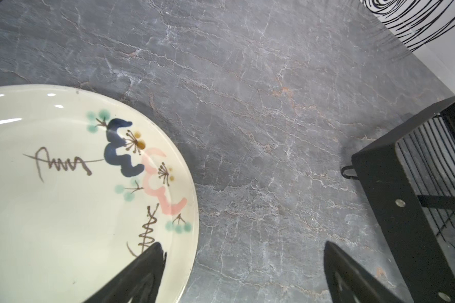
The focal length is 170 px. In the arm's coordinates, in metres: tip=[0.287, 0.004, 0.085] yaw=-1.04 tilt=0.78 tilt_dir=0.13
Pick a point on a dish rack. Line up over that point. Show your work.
Dish rack: pixel (423, 170)
Going straight down, the gripper lands at: (215, 225)
Gap right in the image ≈ 0.353 m
Gap up in the image ≈ 0.063 m
Image right, in the arm's axes = (cos(yaw), sin(yaw)) = (cos(-1.04), sin(-1.04)) = (0.506, -0.862)
Image up, in the arm's axes = (-sin(yaw), cos(yaw)) = (0.862, 0.506)
Move = gap right × image right + gap up × image up = 0.353 × (0.506, -0.862) + 0.063 × (0.862, 0.506) = (0.233, -0.272) m
New position = tip + move = (0.287, 0.004) + (0.233, -0.272) = (0.520, -0.268) m
Length of the move = √(0.233² + (-0.272)²) = 0.358 m
Lined up before the move (within 0.02 m)? 0.358 ≥ 0.02, so no
